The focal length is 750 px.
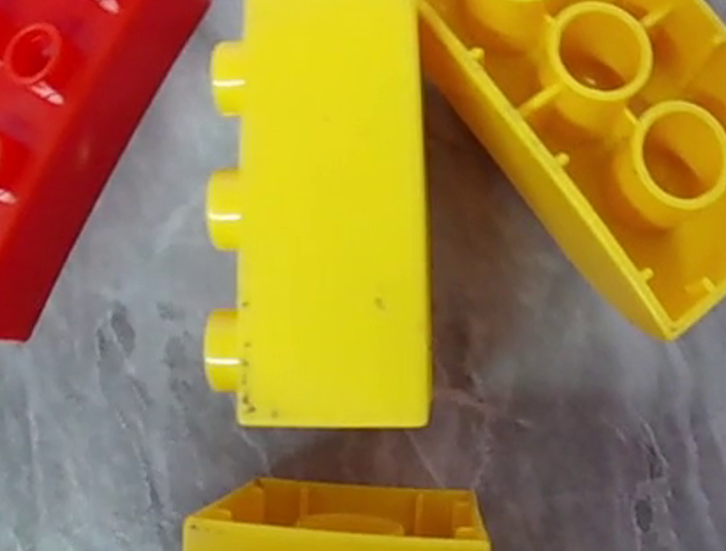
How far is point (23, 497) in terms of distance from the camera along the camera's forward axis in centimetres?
10.8

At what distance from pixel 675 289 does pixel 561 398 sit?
27 millimetres

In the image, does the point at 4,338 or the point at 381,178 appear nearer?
the point at 381,178

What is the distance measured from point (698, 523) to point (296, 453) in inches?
2.37

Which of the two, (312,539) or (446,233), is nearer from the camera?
(312,539)

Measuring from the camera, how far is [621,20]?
0.08 m

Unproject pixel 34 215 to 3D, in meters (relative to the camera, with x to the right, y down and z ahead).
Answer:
(-0.046, -0.008, 0.097)

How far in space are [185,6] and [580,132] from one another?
62 millimetres

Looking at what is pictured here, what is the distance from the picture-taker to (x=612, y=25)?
0.08 metres

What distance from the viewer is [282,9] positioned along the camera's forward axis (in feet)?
0.26

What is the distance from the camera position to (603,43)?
8.6cm

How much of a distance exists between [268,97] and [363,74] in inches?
0.41

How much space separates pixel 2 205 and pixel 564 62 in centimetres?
7.7

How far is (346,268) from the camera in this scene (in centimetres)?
7.4

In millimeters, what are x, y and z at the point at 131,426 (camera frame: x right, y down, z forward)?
(-35, 23, 107)

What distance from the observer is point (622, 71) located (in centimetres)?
8.7

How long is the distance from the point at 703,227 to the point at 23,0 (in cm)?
9.9

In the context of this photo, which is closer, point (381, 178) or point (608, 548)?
point (381, 178)

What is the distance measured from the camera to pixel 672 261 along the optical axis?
82mm

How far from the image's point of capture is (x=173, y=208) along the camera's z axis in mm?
110

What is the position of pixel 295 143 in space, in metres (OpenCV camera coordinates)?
(-0.007, -0.014, 0.076)
